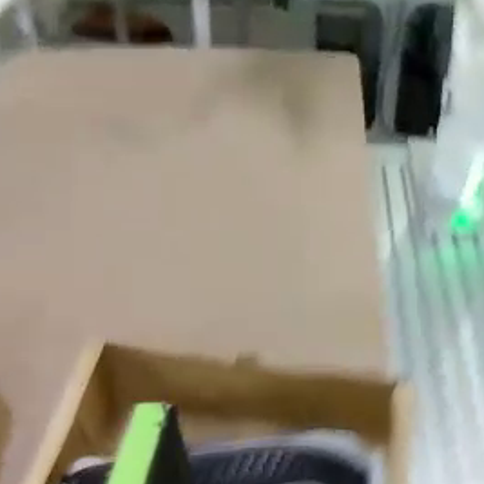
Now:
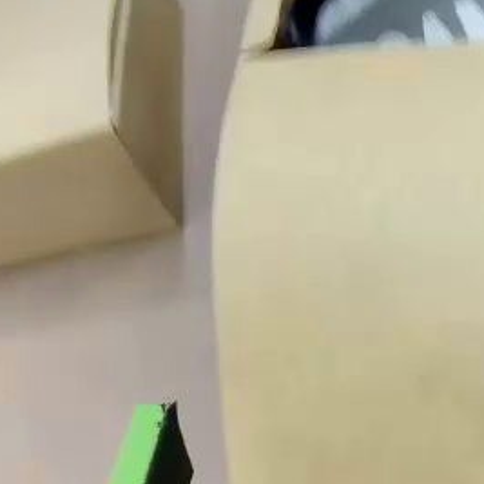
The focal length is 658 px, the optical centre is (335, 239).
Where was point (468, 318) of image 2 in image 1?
out of view
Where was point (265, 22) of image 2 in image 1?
out of view
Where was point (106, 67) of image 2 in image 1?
out of view
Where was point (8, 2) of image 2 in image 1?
out of view
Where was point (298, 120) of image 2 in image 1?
out of view
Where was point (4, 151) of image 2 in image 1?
out of view
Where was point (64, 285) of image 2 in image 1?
out of view
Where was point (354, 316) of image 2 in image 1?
out of view
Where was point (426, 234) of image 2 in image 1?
out of view
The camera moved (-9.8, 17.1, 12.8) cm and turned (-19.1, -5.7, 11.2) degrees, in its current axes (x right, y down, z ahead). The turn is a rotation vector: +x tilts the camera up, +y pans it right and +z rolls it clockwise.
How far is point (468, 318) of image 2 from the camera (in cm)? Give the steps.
In image 1: out of view, so can't triangulate
Depth by eye ≈ 20.1 cm
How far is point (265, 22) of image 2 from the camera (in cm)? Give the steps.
In image 1: out of view, so can't triangulate
Depth by eye ≈ 27.6 cm
